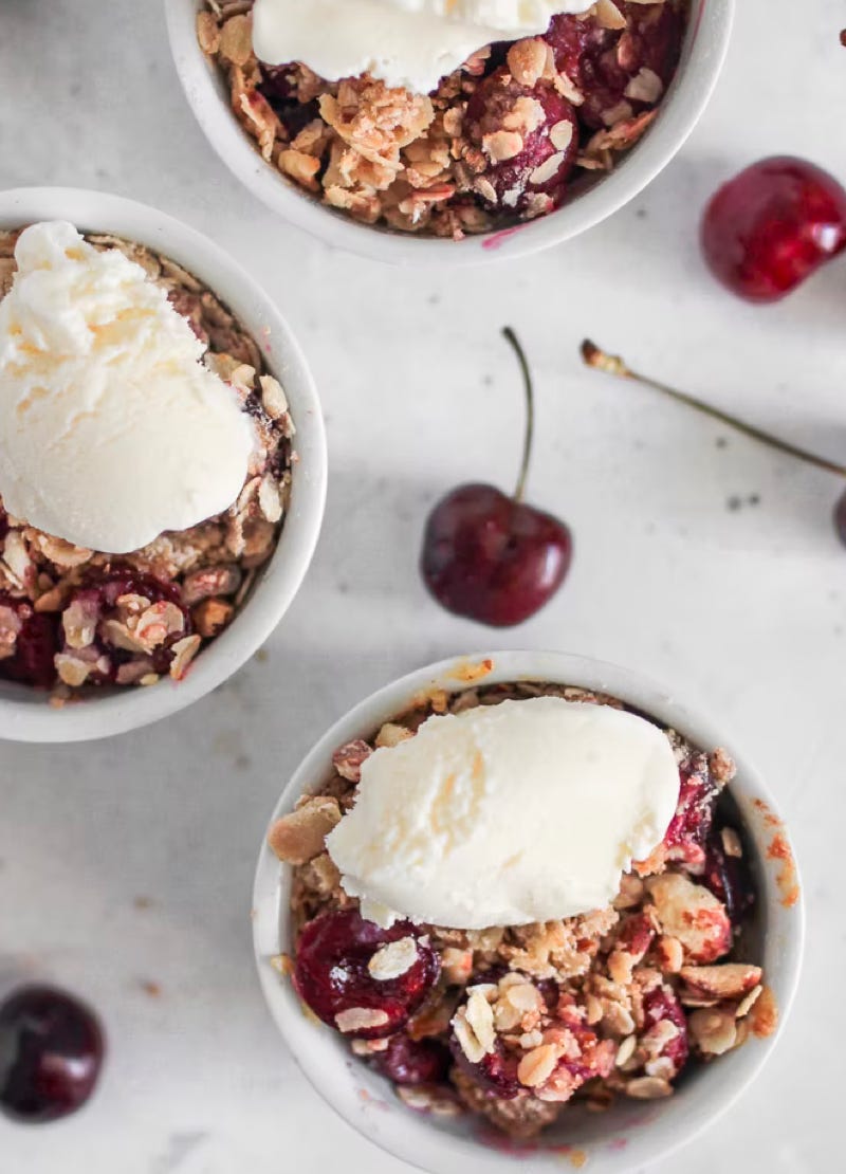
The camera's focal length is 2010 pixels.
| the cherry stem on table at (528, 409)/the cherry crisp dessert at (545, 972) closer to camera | cherry crisp dessert |
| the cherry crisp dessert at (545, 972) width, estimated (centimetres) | 8 |
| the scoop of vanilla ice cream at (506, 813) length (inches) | 2 |
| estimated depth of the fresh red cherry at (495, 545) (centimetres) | 35 |
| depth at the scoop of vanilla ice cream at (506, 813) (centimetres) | 30 |
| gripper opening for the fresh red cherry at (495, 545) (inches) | 1 |
